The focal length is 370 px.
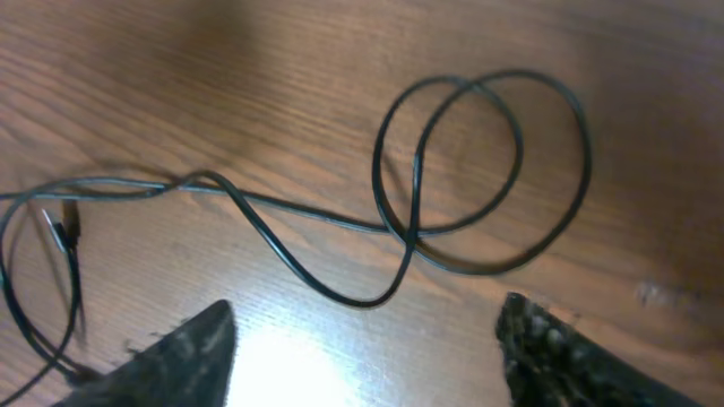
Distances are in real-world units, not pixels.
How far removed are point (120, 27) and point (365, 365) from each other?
0.326m

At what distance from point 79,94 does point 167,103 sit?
8.0cm

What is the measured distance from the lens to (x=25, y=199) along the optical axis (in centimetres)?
29.3

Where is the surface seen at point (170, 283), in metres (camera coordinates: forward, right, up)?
(0.271, -0.140, -0.060)

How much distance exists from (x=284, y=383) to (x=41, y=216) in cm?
23.6

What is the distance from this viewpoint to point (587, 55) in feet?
0.807

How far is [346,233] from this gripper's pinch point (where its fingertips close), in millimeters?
163

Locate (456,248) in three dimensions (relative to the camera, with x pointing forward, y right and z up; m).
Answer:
(0.247, 0.066, -0.031)

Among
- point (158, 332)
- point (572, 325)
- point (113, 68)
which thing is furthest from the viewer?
point (113, 68)

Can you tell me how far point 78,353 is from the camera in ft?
0.906

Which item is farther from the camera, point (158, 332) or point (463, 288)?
point (158, 332)

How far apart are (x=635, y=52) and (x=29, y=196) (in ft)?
1.517

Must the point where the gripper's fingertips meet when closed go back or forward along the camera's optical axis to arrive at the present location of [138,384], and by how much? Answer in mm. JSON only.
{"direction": "back", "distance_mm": 38}

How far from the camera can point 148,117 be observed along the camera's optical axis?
11.25 inches

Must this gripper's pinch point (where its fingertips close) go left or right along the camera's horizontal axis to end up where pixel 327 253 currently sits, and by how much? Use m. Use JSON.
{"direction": "left", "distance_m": 0.022}

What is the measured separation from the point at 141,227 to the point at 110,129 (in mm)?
84

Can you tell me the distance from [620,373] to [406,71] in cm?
23.6

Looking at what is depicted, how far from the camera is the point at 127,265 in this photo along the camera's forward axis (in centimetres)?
27.7

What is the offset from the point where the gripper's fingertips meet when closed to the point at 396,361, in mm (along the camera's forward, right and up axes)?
(150, 26, -72)

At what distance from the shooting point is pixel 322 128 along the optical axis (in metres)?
0.266

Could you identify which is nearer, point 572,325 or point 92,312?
point 572,325

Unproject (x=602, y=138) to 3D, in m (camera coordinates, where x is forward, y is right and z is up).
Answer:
(0.240, 0.161, 0.042)

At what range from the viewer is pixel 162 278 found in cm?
27.3

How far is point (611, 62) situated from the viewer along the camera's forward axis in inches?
9.59

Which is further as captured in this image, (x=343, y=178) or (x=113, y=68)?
(x=113, y=68)

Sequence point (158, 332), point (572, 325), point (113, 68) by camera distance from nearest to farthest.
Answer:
point (572, 325)
point (158, 332)
point (113, 68)

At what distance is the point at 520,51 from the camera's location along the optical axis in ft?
0.827
